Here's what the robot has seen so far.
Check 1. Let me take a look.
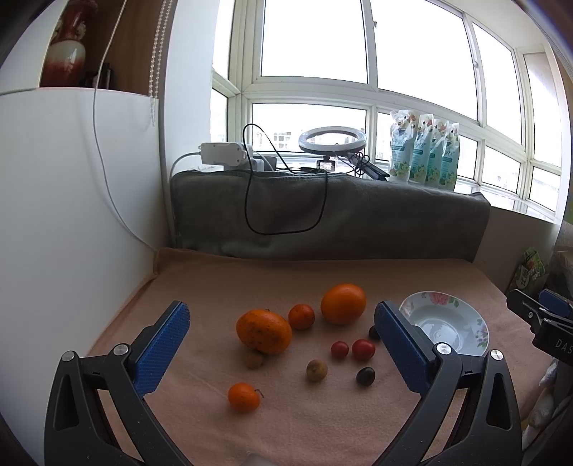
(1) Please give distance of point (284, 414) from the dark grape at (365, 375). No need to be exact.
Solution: 11 cm
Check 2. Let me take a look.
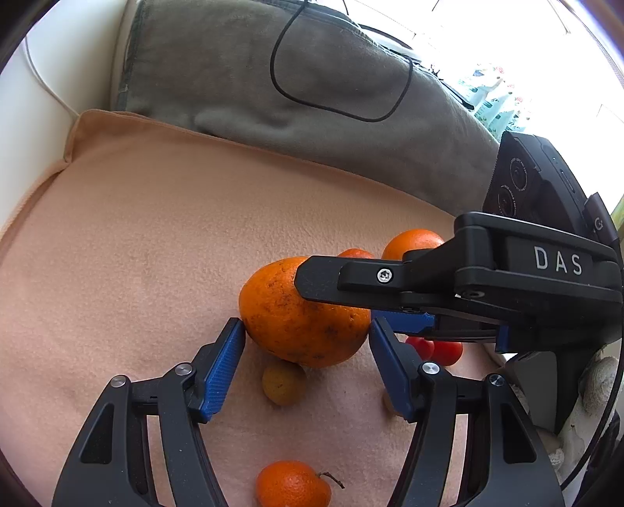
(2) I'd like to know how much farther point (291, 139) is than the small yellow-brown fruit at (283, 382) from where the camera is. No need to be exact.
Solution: 14 cm
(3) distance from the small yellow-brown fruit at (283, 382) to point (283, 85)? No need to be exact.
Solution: 26 cm
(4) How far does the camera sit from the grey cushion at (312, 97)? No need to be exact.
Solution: 22 cm
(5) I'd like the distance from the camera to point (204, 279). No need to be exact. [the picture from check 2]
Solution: 15 cm
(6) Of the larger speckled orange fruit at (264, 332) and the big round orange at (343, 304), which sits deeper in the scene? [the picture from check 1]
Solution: the big round orange
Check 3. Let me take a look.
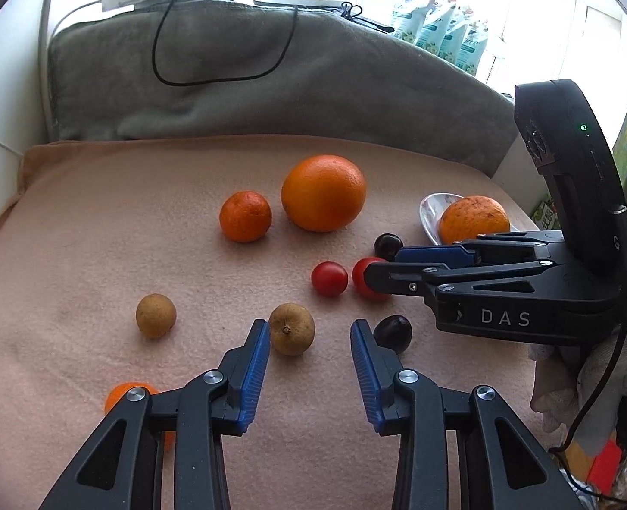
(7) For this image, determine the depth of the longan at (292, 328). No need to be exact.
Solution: 13 cm
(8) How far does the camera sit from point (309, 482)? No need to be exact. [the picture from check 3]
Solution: 9 cm
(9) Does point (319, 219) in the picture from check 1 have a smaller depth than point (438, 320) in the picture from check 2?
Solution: nope
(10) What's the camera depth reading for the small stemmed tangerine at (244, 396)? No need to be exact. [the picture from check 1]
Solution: 18 cm
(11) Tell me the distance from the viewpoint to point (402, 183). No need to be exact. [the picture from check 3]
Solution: 33 cm
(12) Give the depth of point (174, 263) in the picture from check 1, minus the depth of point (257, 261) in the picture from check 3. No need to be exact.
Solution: 26 cm
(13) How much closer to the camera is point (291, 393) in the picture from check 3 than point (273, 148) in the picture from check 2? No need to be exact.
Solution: 13 cm
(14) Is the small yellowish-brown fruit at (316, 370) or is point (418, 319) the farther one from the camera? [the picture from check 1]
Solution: point (418, 319)
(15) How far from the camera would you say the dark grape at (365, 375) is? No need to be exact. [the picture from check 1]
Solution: 22 cm
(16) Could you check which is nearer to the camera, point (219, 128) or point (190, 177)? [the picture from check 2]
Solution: point (190, 177)
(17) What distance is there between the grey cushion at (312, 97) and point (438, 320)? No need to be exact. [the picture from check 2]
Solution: 24 cm
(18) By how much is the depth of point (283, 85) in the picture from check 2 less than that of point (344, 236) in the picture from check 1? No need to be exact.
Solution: 23 cm
